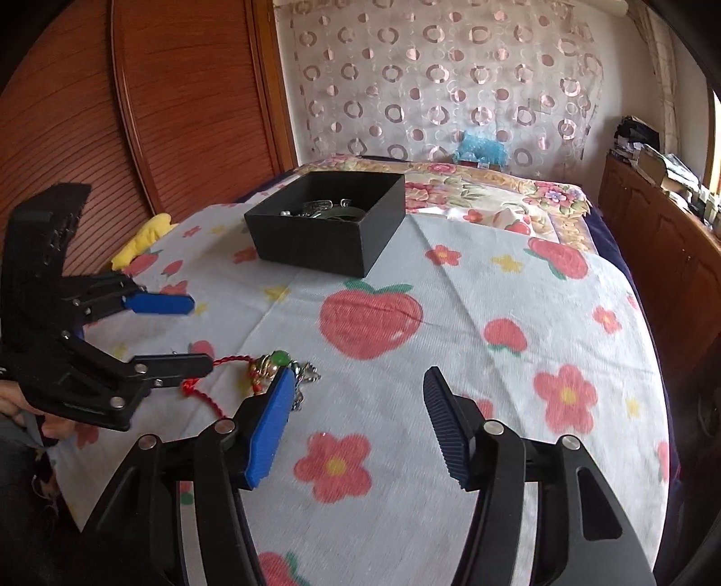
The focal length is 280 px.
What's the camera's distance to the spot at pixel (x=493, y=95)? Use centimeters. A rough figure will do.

132

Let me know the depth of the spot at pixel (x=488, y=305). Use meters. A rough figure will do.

0.21

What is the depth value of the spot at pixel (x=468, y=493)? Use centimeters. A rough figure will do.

11

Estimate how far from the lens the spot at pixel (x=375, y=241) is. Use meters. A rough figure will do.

0.24

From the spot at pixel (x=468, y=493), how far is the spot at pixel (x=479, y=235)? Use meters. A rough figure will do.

0.25

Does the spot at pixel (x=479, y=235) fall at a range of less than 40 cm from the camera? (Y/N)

Y

